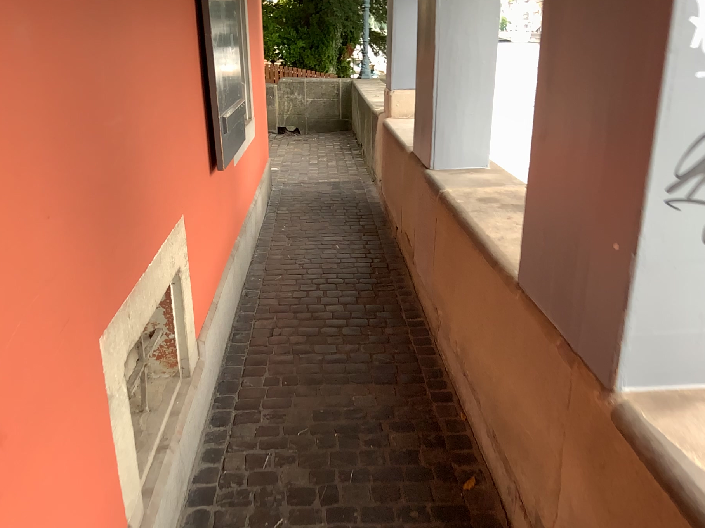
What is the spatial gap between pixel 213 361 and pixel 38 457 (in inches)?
62.7

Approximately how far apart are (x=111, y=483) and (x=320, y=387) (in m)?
1.30

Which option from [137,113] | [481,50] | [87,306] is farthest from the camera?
[481,50]

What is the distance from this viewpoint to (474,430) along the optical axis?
2.25m

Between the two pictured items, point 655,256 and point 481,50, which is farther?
point 481,50

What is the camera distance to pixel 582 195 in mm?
1311

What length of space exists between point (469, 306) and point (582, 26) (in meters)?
1.17

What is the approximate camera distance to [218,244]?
2.91m

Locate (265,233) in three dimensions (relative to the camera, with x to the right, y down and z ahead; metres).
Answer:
(-0.65, -0.23, 4.60)

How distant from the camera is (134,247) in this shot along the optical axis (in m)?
1.56

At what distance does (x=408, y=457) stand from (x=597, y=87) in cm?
141

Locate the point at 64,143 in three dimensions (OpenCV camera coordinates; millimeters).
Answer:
(-522, -219, 1117)

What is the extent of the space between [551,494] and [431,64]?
2.28 m

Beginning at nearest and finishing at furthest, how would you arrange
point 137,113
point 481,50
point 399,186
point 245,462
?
point 137,113 < point 245,462 < point 481,50 < point 399,186

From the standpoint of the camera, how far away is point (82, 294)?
3.90 feet

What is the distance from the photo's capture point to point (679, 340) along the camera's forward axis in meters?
1.24

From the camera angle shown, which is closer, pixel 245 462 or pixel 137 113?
pixel 137 113

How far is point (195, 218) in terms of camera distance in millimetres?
2380

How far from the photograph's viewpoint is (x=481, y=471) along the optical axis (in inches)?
81.9

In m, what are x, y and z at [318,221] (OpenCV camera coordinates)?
(-0.27, -0.33, 4.84)

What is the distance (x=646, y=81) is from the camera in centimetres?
107

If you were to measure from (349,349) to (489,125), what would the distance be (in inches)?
54.9

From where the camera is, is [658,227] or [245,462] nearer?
[658,227]
